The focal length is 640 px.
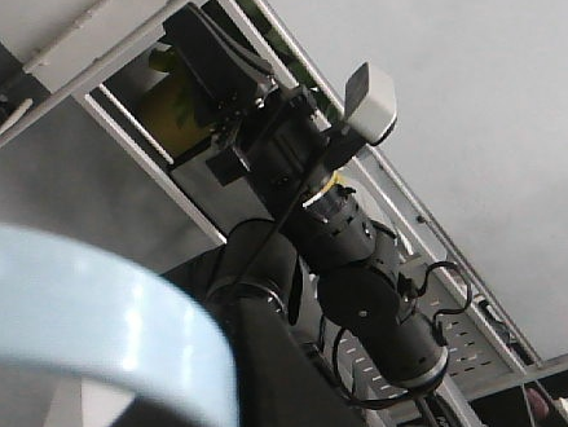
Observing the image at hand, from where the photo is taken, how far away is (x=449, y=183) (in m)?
1.31

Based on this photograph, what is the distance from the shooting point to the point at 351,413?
0.08 m

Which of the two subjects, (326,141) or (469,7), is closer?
(326,141)

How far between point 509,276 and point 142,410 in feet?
4.71

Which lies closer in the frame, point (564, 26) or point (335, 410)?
point (335, 410)

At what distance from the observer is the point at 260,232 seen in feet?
1.62

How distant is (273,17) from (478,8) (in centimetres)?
35.2

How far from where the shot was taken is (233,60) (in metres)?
0.41

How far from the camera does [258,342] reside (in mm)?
99

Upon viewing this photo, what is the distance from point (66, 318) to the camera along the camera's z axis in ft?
0.20

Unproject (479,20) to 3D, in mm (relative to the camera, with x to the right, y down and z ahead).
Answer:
(334, -334, 1125)

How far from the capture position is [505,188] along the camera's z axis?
130.5 centimetres

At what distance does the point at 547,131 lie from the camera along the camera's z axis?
4.026ft

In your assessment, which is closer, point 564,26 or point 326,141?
point 326,141

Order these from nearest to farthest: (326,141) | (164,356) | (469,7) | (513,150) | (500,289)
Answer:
(164,356) → (326,141) → (469,7) → (513,150) → (500,289)

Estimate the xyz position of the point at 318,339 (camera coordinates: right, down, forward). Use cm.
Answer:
(2.6, 9.9, 50.8)

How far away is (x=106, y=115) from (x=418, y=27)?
24.80 inches

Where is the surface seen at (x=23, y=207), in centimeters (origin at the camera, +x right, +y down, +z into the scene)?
(-64.8, -1.3, 154.5)

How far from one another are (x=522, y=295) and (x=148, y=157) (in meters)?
0.86

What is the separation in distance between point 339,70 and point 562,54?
0.38m

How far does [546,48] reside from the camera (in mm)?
1140

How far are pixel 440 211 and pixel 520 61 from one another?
0.34m

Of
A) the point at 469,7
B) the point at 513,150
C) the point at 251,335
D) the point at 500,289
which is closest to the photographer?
the point at 251,335
